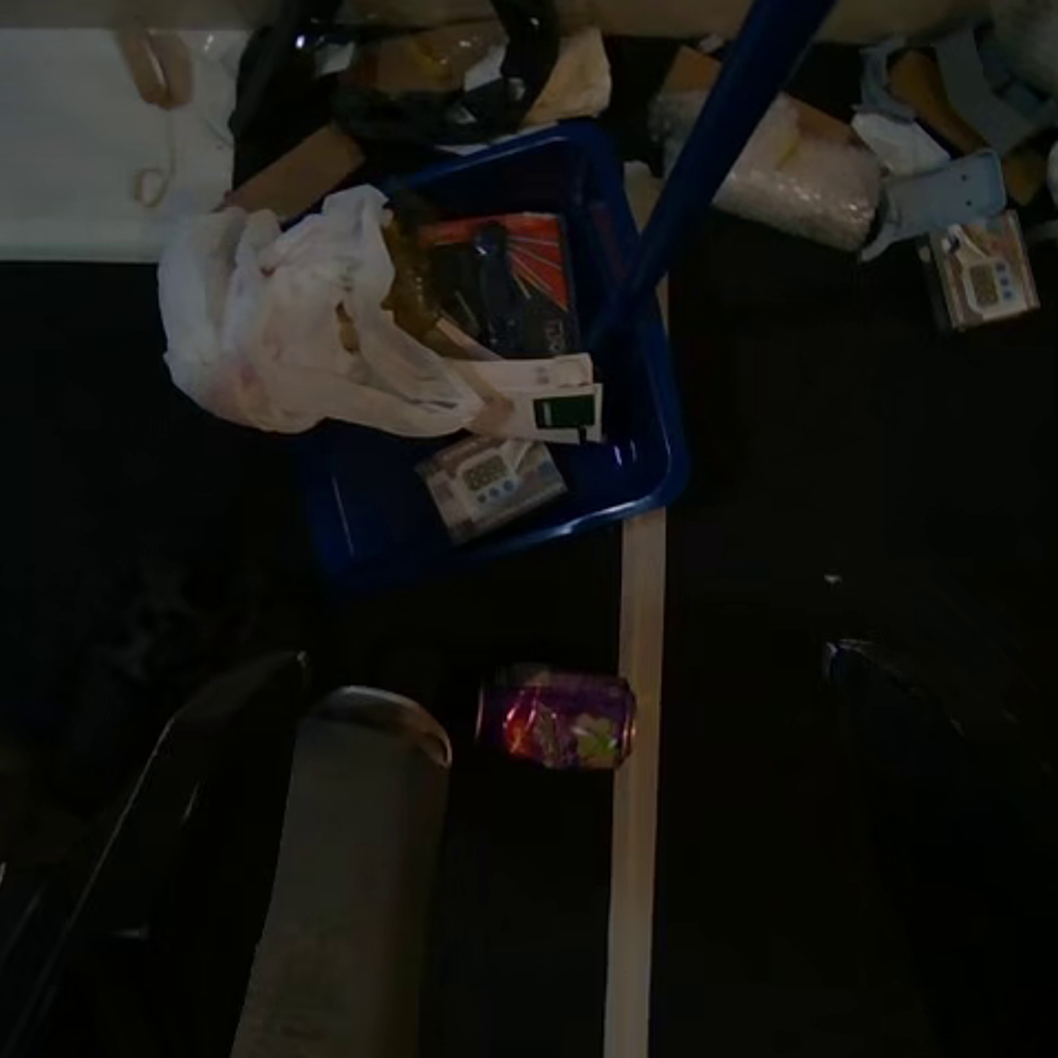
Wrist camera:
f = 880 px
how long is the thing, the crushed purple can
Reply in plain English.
Estimated 10.4 centimetres.

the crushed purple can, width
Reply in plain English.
Probably around 6.3 centimetres.

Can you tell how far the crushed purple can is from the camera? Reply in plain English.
It's roughly 58.6 centimetres from the lens.

